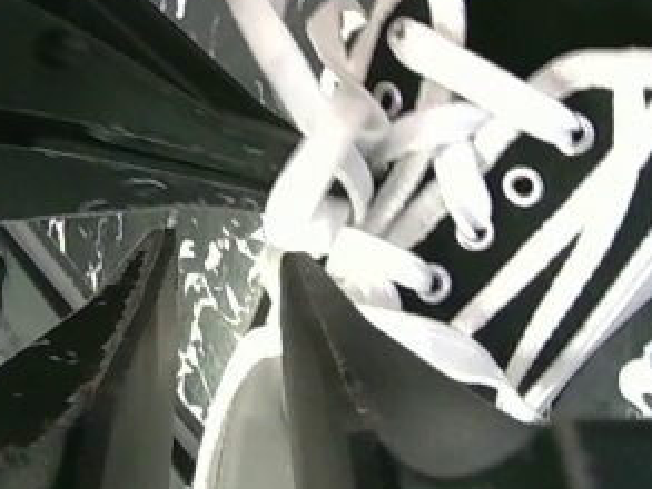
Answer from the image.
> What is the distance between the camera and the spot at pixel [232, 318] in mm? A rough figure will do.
377
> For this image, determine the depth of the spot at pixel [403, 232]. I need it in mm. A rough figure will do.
202
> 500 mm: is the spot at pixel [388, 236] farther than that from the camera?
no
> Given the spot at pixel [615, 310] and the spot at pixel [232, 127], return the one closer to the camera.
spot at pixel [232, 127]
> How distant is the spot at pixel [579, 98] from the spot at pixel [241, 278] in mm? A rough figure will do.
203
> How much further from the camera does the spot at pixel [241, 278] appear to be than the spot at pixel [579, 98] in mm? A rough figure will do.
177
